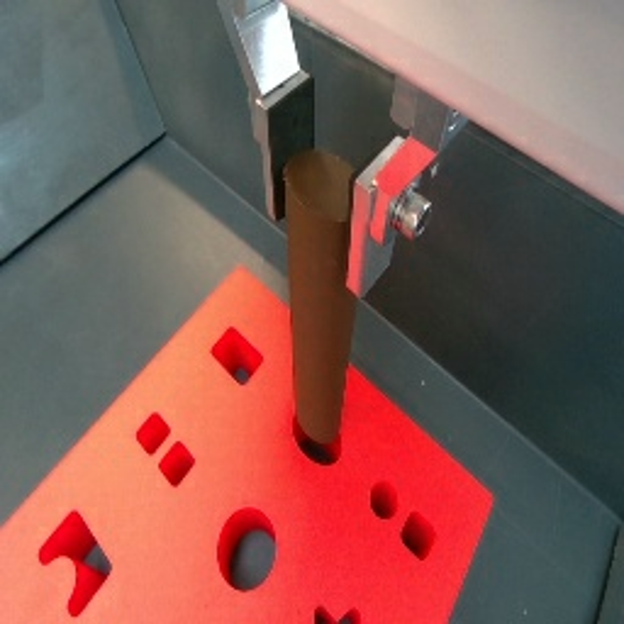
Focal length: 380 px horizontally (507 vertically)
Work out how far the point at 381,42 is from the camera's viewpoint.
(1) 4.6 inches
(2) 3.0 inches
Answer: (2) 3.0 inches
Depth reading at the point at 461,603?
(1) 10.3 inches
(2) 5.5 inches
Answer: (1) 10.3 inches
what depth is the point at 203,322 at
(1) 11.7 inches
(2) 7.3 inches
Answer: (1) 11.7 inches
